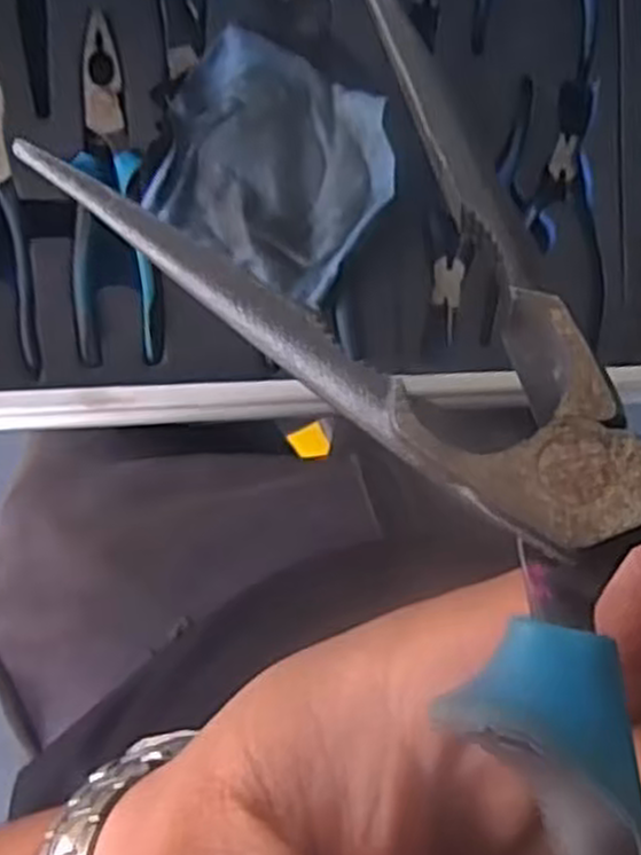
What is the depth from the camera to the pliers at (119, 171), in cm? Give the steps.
Edge pixels: (98, 10), (98, 365)
Physical span across the view ≈ 20.8 cm
Span in pixels = 365 - 10 = 355 px
Focal length ≈ 910 px
Depth = focal length × physical span / span in pixels = 910 × 20.8 / 355 = 53.3 cm
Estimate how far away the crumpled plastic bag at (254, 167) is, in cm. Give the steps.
Edge pixels: (177, 92), (380, 216)
Physical span across the view ≈ 14.0 cm
Span in pixels = √((380 - 177)² + (216 - 92)²) = 238 px
Depth = focal length × physical span / span in pixels = 910 × 14.0 / 238 = 53.5 cm
